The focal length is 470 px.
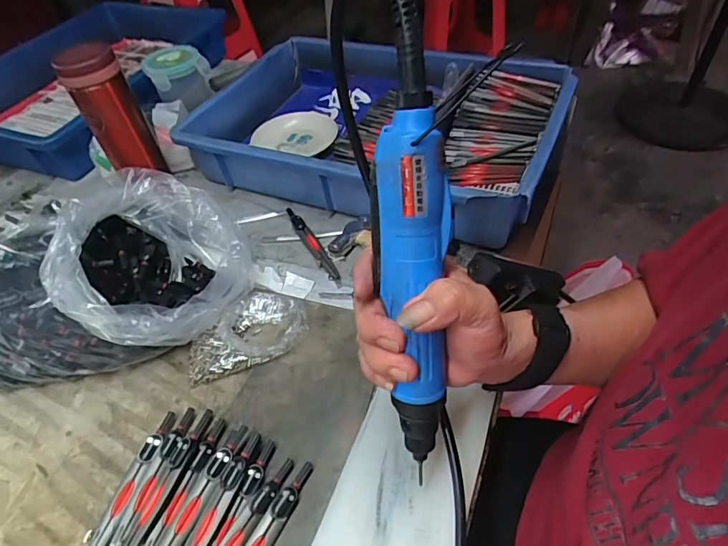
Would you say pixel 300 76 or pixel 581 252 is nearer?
pixel 300 76

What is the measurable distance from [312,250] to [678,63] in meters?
1.930

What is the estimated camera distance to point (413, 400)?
0.911 feet

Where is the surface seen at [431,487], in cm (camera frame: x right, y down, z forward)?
(4.8, 15.3, 33.6)

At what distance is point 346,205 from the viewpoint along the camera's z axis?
536 millimetres

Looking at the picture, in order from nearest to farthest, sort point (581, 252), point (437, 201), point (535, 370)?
point (437, 201)
point (535, 370)
point (581, 252)

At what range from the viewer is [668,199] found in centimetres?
145.0

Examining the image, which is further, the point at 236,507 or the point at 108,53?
the point at 108,53

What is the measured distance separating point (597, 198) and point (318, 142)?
1122mm

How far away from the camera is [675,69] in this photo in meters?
1.776

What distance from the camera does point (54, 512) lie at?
36.4 centimetres

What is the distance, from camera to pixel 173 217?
1.683 feet

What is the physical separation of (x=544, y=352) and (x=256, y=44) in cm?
265.3

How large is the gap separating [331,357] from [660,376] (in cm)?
25.7

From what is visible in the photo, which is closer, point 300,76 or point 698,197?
point 300,76

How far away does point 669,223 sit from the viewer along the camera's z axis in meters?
1.369

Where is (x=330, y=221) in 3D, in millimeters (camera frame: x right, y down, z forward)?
(-40, -62, 566)

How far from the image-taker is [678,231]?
53.08 inches

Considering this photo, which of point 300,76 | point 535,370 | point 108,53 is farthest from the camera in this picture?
point 300,76

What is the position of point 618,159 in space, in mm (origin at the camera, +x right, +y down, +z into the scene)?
(862, -386, 1600)

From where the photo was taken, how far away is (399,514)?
32.9 centimetres

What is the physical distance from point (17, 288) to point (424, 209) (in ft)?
1.295

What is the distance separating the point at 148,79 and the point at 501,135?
1.682ft
